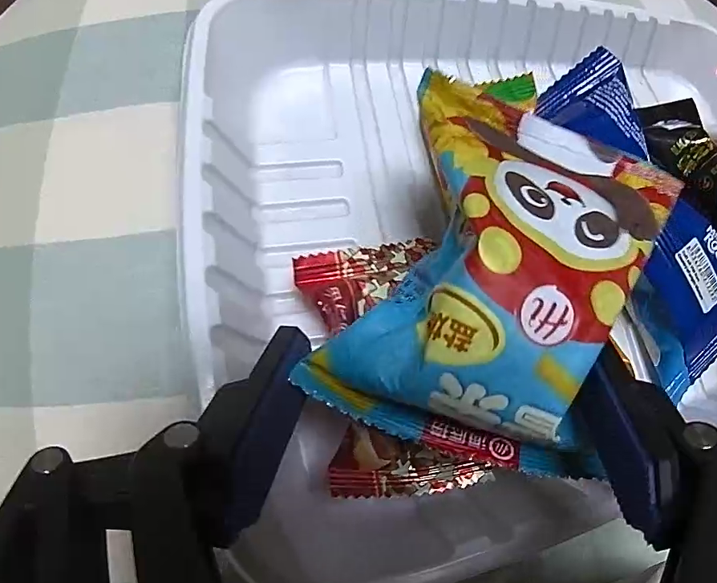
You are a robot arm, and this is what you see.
Q1. Can you measure the spot at pixel column 386, row 570 to the spot at pixel column 523, row 513? Report lengths in mm.
A1. 40 mm

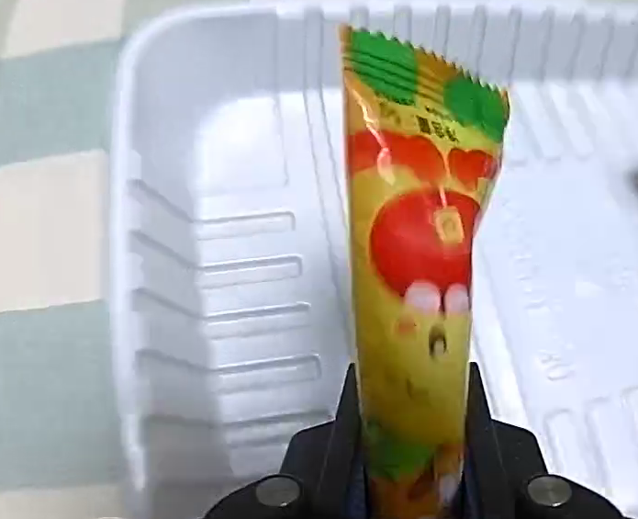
Q2. Can you measure the spot at pixel column 613, row 134 to the spot at pixel column 16, row 474? Report lengths in mm.
A2. 241 mm

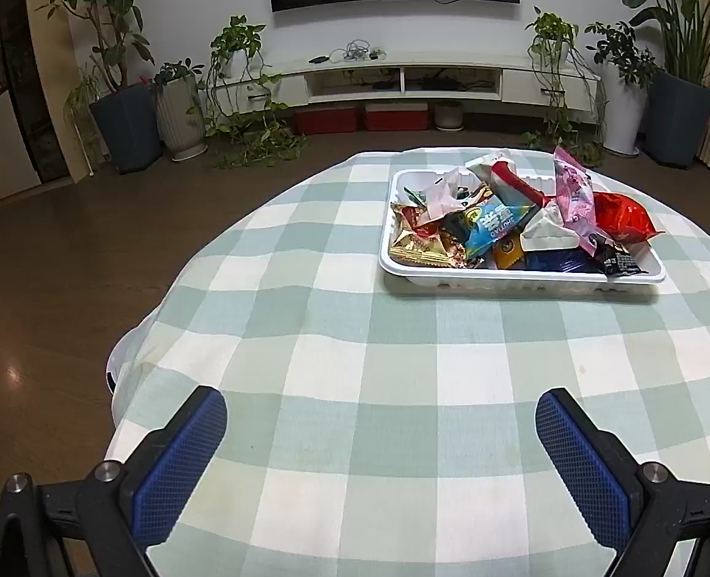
Q3. Can you measure the spot at pixel column 566, row 381 to the spot at pixel column 304, row 204? Report lengths in mm.
A3. 359 mm

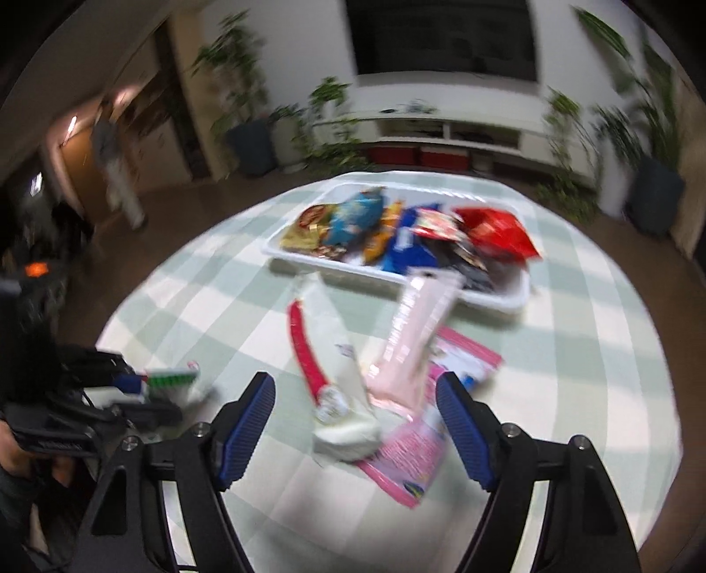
Q4. Can you measure the spot at pixel column 261, row 87 to the spot at pixel column 395, row 346? Report lengths in mm.
A4. 2524 mm

